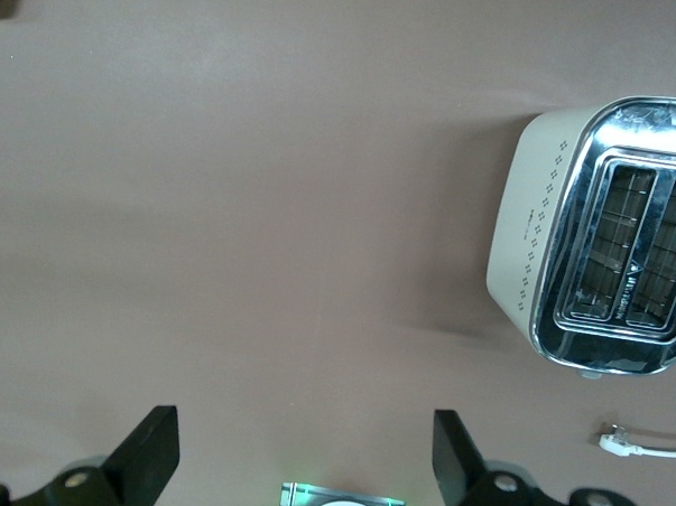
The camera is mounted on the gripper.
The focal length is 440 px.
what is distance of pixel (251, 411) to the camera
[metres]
0.649 m from the camera.
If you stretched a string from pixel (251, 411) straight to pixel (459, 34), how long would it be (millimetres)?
I get 583 mm.
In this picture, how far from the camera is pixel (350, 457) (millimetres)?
660 mm or so.
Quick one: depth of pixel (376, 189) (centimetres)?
Somewhere near 55.7 cm.
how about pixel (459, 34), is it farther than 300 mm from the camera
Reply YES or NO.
YES
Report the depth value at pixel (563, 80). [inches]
Pixel (563, 80) sits about 20.2 in away.
